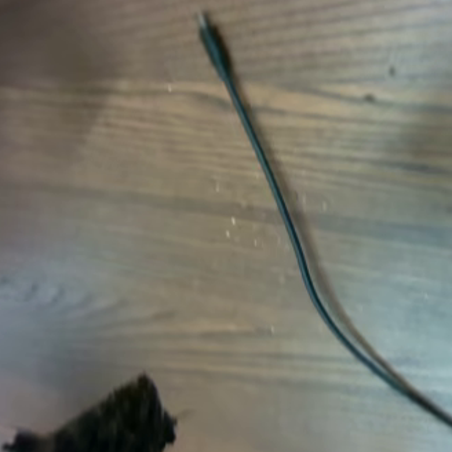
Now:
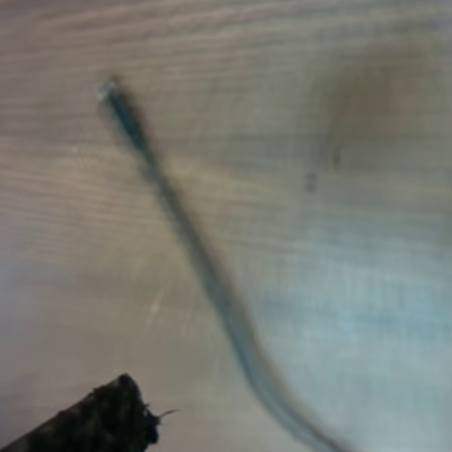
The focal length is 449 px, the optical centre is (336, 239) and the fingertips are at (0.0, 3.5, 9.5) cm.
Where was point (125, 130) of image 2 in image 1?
[216, 56]
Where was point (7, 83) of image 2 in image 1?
[124, 19]
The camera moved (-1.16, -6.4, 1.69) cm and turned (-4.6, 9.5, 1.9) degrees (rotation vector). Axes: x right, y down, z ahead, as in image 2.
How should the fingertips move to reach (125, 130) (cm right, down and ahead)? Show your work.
Same point in image 1: (216, 56)
Lens distortion: small
Without the rotation = (216, 56) rotated by (4.6, -9.5, -1.9) degrees = (118, 5)
Shift in y = 5 - 130 = -125 px
Pixels from centre = 5 - 239 = -234 px
Depth = (focal length * move down - pixels from centre * move ahead) / shift = (449 * (-6.4) - (-234) * 1.69) / (-125) = (-2873.6 - (-395.46)) / (-125) = -2478.14 / (-125) = 19.8 cm
Right of the camera = (x - centre x) * depth / focal length = (125 - 336) * 19.8 / 449 = -9.3 cm
Down from the camera = (y - centre y) * depth / focal length = (130 - 239) * 19.8 / 449 = -4.8 cm
From the fingertips = (right, down, depth) - fingertips = (-9.3, -4.8, 19.8) - (0.0, 3.5, 9.5) = (-9.3, -8.3, 10.3) cm
Between the fingers? no
